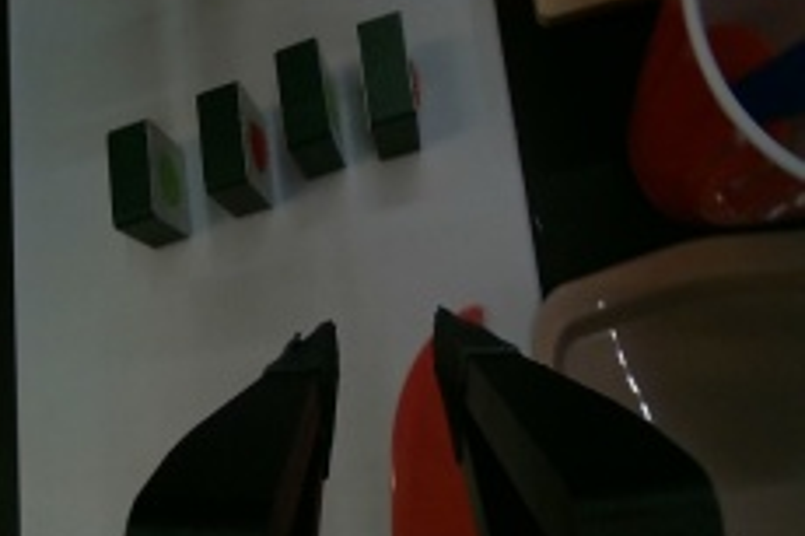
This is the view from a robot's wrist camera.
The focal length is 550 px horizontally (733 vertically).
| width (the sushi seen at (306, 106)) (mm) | 20 |
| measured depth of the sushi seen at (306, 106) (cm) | 24.0 |
